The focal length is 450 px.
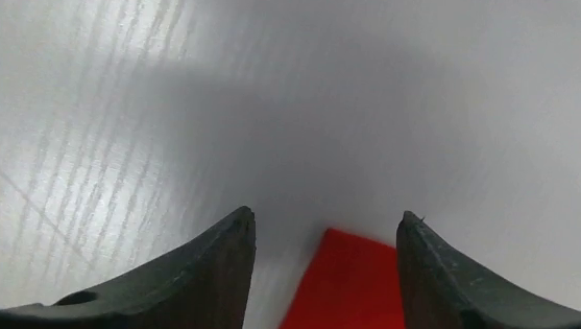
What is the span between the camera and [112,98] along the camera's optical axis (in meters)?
0.14

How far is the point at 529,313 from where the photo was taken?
2.51 inches

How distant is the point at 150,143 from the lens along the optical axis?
0.471 ft

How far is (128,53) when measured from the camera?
0.14 m

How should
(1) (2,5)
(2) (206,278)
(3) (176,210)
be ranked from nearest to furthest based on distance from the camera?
(2) (206,278), (1) (2,5), (3) (176,210)

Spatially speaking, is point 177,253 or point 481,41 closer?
point 177,253

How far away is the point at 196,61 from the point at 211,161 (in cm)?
3.1

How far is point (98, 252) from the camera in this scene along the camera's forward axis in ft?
0.50

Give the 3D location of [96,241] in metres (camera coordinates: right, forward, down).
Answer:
(-0.062, 0.152, 0.025)

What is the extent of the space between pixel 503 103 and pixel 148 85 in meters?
0.12

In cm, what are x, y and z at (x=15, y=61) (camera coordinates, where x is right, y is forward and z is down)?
(-7.5, 13.2, -2.8)

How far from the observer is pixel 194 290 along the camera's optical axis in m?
0.09

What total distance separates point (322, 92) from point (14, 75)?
0.286ft

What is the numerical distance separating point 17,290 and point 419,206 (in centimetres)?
13.7

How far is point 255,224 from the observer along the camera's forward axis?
15.0 centimetres

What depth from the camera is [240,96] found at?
0.14 metres

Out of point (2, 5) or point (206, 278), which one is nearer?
point (206, 278)

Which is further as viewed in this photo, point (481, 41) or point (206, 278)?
point (481, 41)

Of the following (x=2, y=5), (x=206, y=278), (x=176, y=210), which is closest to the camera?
(x=206, y=278)

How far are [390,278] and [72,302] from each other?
119 mm

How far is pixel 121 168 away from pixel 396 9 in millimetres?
99

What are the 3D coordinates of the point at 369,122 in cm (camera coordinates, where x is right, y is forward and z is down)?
(2.7, 14.9, -1.4)

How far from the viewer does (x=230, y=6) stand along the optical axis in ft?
0.44
